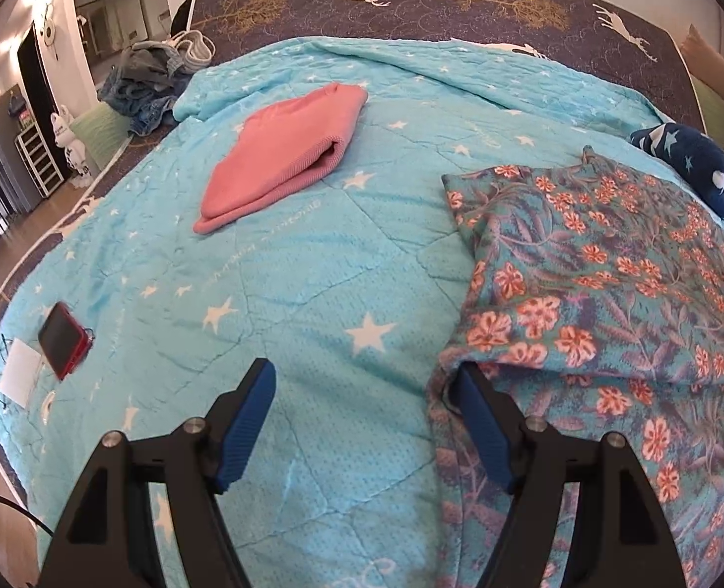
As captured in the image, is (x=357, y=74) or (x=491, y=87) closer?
(x=491, y=87)

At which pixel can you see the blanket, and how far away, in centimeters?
(301, 281), 17.1 centimeters

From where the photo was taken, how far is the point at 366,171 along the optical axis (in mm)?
238

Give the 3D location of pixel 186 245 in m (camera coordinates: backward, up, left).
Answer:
(-0.298, 0.053, 0.196)

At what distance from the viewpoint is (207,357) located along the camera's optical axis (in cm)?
15.7

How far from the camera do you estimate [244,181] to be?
0.933 feet

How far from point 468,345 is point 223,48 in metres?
1.19

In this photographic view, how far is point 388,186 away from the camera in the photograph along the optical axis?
0.22 meters

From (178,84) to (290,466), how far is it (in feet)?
3.48

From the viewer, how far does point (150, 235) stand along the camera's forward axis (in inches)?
14.12

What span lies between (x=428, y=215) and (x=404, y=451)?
0.14 metres

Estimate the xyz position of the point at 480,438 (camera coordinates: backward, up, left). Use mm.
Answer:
(-83, -45, -37)

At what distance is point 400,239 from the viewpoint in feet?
0.59

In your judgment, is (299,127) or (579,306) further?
(299,127)

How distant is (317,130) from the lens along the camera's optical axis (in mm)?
265

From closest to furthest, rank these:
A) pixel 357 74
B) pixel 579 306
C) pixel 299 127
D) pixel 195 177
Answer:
pixel 579 306 < pixel 299 127 < pixel 195 177 < pixel 357 74

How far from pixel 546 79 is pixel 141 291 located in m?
0.86

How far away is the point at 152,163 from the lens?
54.6cm
